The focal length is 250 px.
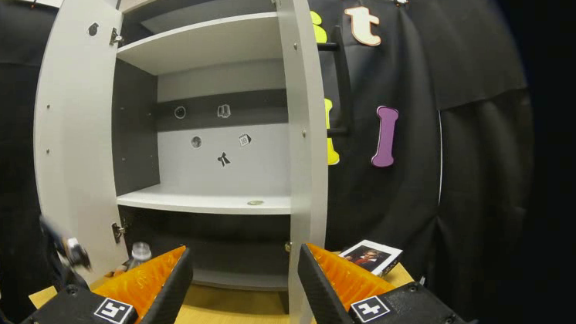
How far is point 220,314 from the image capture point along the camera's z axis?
1.657ft

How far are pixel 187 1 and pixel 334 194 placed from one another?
91.3 centimetres

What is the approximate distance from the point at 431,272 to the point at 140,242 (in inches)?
57.31

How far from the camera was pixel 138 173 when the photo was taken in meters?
0.68

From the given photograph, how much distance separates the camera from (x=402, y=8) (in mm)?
973

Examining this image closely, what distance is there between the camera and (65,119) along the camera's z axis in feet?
1.20

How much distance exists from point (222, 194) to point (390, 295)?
0.61m

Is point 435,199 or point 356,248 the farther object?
point 435,199

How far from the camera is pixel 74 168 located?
404mm

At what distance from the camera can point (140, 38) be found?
0.59 metres

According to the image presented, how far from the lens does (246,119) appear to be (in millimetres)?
748

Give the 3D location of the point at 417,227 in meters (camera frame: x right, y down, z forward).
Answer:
(0.673, 0.369, 1.089)

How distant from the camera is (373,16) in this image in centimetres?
93.3

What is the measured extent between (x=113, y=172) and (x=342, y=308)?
69.5 centimetres

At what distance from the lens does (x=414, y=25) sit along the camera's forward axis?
98.8cm

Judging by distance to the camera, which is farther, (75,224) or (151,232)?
(151,232)

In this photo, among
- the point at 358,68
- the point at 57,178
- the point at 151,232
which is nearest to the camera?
the point at 57,178

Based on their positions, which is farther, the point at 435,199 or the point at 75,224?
the point at 435,199

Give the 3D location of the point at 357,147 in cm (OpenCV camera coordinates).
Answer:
(28.5, -6.3, 96.6)

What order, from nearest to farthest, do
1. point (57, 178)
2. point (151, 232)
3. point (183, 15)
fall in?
point (57, 178)
point (183, 15)
point (151, 232)

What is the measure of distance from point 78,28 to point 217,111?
52.3 cm

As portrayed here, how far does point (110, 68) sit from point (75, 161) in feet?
1.01

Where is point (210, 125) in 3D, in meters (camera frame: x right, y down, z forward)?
(-0.251, -0.137, 0.764)
